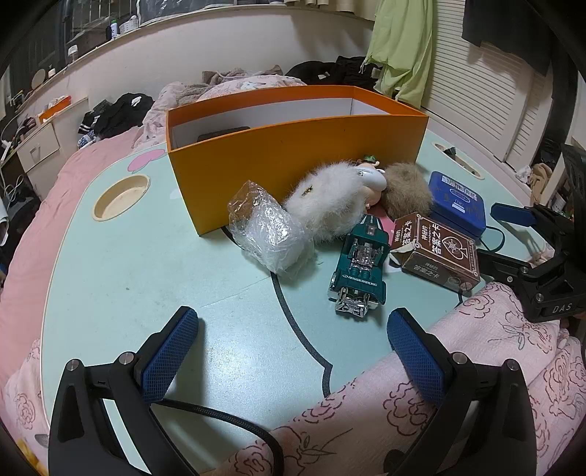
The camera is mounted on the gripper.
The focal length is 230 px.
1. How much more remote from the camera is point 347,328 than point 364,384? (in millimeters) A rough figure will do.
27 mm.
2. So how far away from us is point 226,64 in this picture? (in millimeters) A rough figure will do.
930 mm.
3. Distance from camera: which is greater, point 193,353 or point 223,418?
Point 193,353.
